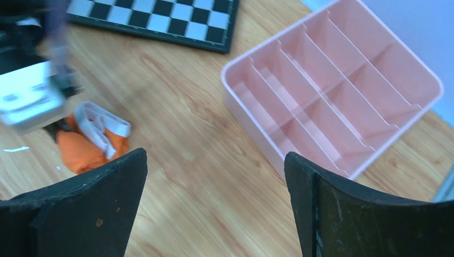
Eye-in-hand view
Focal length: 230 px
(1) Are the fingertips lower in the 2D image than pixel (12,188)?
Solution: No.
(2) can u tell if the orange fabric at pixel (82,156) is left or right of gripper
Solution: left
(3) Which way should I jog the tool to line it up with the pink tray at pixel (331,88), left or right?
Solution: I'm going with right.
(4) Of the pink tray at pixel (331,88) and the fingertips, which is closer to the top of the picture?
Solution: The pink tray at pixel (331,88) is closer to the top edge than the fingertips.
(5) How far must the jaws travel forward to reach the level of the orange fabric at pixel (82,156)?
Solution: I'd say 9.1 cm.
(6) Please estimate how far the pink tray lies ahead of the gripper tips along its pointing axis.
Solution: 22.2 cm more.
